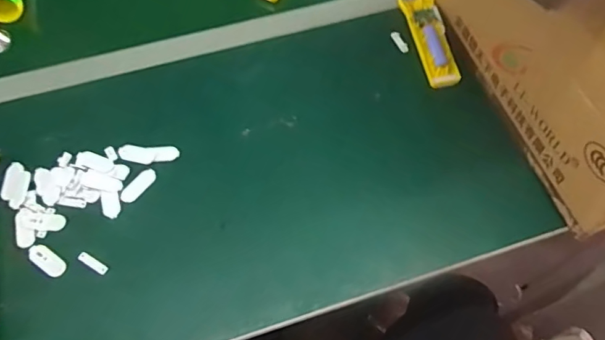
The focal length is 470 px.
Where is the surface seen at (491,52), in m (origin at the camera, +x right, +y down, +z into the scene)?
(0.250, -0.154, 0.613)

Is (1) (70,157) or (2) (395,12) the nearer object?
(1) (70,157)

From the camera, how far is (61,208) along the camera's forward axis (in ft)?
1.920

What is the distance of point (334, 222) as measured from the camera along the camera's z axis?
0.606 metres

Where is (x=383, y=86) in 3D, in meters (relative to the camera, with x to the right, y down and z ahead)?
(0.117, -0.119, 0.669)

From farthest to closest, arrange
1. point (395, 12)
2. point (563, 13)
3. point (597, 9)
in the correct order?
point (395, 12) > point (563, 13) > point (597, 9)

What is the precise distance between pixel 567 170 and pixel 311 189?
0.306 meters

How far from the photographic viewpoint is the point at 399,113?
25.96 inches

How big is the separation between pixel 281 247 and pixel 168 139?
0.673ft

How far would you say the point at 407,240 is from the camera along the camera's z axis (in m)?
0.600

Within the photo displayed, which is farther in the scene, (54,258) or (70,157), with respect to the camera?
(70,157)

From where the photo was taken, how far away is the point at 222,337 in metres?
0.509

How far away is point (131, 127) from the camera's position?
0.623 meters

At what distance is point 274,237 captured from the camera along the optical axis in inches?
23.00

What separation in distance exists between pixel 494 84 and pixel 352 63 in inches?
7.72

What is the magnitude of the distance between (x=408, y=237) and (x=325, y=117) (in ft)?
0.639

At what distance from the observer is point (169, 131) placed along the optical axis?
24.57 inches

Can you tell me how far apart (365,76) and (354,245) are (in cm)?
24.0

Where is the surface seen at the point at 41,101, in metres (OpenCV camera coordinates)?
(-0.364, -0.096, 0.669)

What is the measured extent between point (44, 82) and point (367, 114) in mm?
459

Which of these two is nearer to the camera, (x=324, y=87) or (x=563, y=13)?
(x=563, y=13)

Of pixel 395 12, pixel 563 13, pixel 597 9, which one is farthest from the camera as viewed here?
pixel 395 12

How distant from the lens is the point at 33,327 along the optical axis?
52.6 cm
